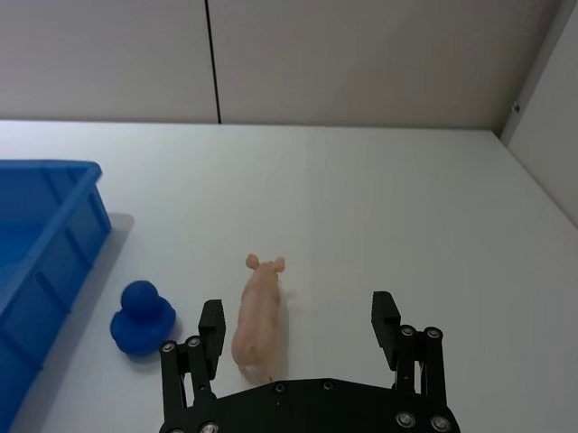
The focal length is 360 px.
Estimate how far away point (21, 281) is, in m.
0.23
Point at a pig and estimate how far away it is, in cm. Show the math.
Position in the image: (257, 316)
Edge pixels: (239, 316), (278, 320)
Apparent size = √((278 − 239)² + (320 − 316)²) = 39 px
Physical size ≈ 2.8 cm
Depth = focal length × physical size / apparent size = 360 × 2.8 / 39 = 25.8 cm
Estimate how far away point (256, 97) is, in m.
0.53
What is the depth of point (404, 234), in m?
0.38
